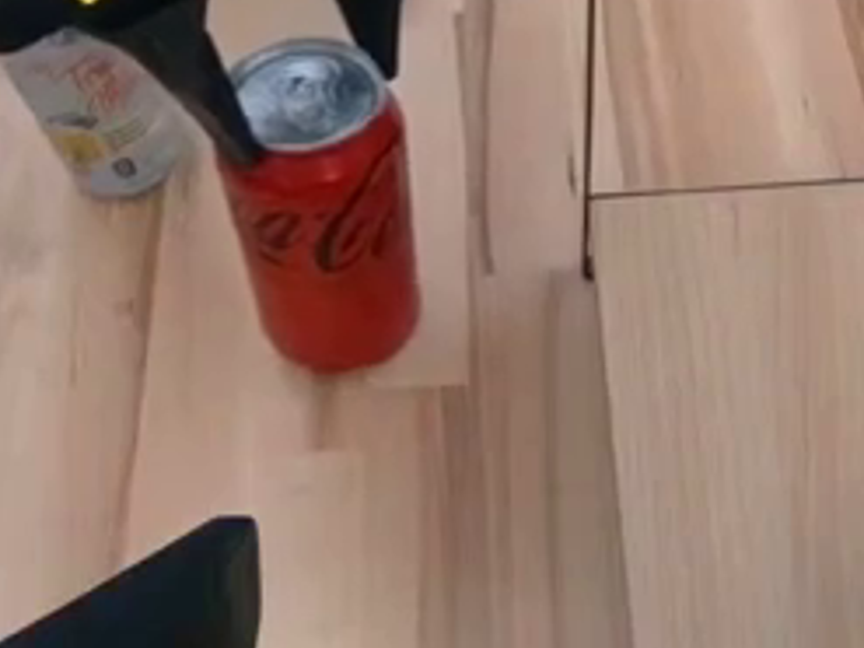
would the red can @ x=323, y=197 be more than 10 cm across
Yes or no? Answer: No.
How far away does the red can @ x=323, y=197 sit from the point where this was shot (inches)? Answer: Roughly 14.9 in.
